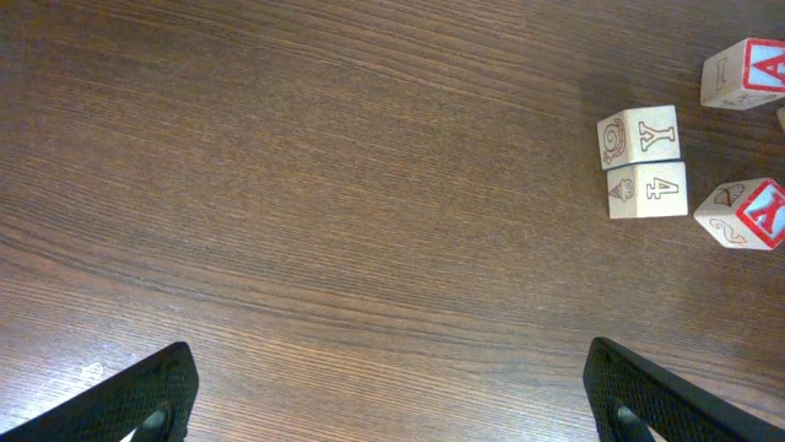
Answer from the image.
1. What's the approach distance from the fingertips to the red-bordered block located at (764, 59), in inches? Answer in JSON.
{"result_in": 6.8}
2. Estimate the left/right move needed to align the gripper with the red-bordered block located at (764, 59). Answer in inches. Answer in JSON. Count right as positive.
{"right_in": 8.3}
